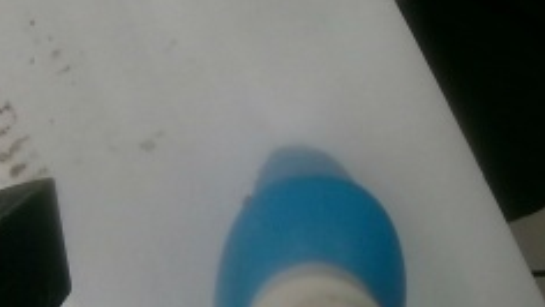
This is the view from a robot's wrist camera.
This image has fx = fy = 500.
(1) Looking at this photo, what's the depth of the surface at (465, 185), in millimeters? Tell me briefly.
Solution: Roughly 285mm.
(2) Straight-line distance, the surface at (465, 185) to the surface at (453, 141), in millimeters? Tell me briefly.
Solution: About 26mm, straight-line.
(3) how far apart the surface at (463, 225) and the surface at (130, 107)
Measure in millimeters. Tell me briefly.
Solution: Around 203mm, point to point.
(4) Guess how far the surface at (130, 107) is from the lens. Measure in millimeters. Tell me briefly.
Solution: Approximately 288mm.
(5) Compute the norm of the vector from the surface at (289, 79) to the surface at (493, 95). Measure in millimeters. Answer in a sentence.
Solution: My estimate is 149mm.
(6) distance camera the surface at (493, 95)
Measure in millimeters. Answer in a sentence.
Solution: That's 341mm.
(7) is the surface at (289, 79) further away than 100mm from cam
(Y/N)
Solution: Y.
